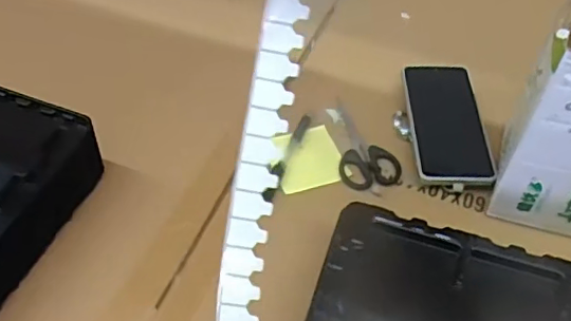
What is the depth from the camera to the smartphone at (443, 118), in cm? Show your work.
Edge pixels: (435, 66), (459, 184)
True size parallel to the image plane ≈ 13.0 cm
Size in pixels = √((459 − 435)² + (184 − 66)²) = 120 px
Focal length ≈ 610 px
Distance from the camera = focal length × true size / size in pixels = 610 × 13.0 / 120 = 66.1 cm
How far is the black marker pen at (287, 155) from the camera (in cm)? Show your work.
Edge pixels: (306, 114), (264, 200)
True size parallel to the image plane ≈ 10.1 cm
Size in pixels = √((306 − 264)² + (200 − 114)²) = 96 px
Distance from the camera = focal length × true size / size in pixels = 610 × 10.1 / 96 = 64.2 cm
